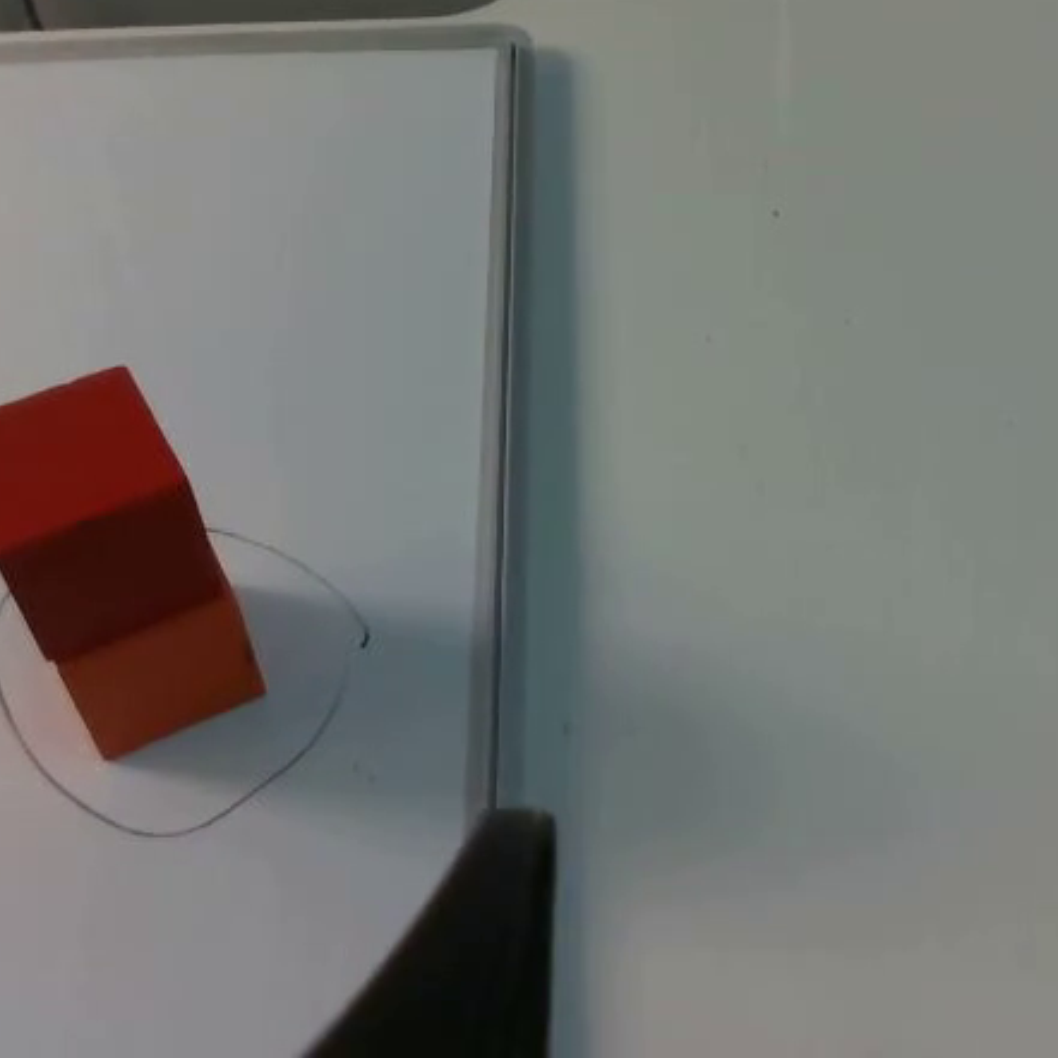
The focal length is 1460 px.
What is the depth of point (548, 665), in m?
0.459
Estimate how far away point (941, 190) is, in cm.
60.4
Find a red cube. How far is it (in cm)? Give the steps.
Position in the image: (77, 493)
Edge pixels: (37, 394), (135, 628)
Apparent span = √((135 - 37)² + (628 - 394)²) = 254 px
True span ≈ 6.7 cm
Distance from the camera = focal length · true span / apparent span = 1460 · 6.7 / 254 = 38.5 cm
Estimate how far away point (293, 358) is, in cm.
54.8
